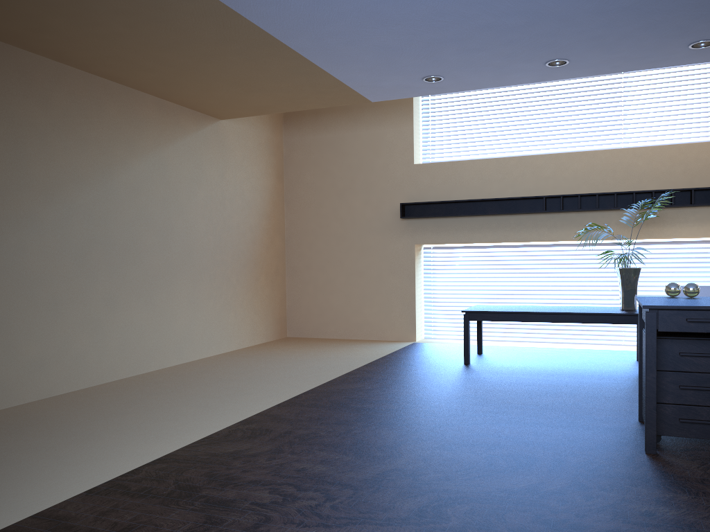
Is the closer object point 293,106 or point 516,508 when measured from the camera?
point 516,508

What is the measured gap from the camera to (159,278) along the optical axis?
22.5ft

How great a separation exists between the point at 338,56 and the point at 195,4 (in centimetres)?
153

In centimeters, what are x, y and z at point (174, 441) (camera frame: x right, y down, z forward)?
(-120, 106, 407)

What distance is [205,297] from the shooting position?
7.65m

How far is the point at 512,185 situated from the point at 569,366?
2.72m

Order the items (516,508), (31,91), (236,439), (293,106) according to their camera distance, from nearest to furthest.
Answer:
(516,508), (236,439), (31,91), (293,106)

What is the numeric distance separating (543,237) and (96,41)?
18.7 ft

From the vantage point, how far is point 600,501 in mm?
2969

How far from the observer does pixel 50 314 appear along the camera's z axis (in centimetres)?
551

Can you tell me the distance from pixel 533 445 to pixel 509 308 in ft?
10.8

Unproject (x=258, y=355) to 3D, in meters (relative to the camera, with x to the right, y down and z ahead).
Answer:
(-1.23, 0.92, 7.79)

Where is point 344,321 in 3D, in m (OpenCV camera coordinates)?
(-0.15, 0.58, 9.23)

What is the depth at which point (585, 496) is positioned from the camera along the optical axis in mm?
3032

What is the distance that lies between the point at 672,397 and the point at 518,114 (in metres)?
5.63

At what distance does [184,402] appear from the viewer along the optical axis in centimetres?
519

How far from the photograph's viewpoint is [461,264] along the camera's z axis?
889 cm

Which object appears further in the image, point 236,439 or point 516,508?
point 236,439

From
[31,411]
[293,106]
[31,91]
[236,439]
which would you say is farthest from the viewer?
[293,106]

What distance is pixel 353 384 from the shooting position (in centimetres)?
587

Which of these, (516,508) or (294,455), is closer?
(516,508)

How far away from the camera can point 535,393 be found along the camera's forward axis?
533 cm

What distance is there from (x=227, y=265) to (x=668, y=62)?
5.50m
